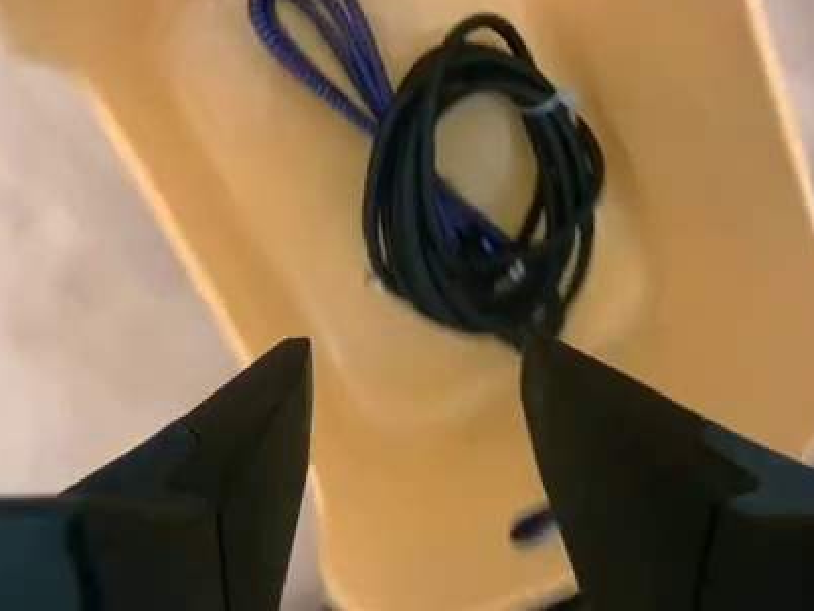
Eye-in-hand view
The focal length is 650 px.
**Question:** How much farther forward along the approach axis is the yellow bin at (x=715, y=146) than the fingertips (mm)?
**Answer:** 67 millimeters

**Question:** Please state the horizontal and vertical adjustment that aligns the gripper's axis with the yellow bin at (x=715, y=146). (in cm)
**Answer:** right 8.3 centimeters, then up 2.2 centimeters

